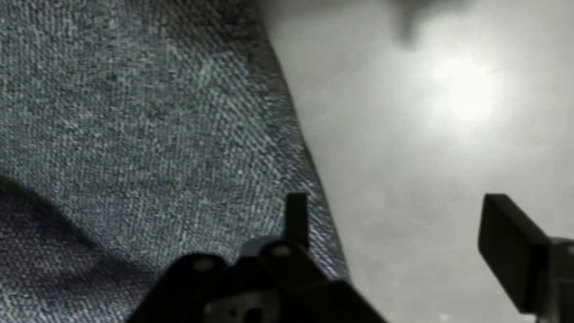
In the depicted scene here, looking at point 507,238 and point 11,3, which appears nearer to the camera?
point 507,238

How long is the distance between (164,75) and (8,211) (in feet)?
0.44

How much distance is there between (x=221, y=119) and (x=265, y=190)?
4.8cm

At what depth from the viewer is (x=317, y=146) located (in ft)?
0.94

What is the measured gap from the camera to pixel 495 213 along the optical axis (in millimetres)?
152

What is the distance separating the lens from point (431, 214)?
0.30 metres

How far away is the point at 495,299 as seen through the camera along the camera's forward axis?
12.83 inches

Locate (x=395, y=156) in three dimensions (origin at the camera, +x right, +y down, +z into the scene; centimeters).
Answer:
(6.3, -0.3, 28.2)

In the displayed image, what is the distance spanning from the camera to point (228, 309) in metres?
0.11

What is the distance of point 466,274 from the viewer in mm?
318

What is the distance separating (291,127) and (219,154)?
0.04 metres

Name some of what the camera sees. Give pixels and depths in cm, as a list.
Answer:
- towel (134,103): 26.4 cm

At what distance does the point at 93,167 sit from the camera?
0.29m

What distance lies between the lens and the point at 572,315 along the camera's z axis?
0.09 meters

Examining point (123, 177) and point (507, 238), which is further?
point (123, 177)

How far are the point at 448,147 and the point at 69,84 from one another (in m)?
0.21

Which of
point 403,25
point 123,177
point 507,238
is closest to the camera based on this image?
point 507,238

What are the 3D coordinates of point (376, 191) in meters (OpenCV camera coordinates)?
(0.054, 0.018, 0.295)
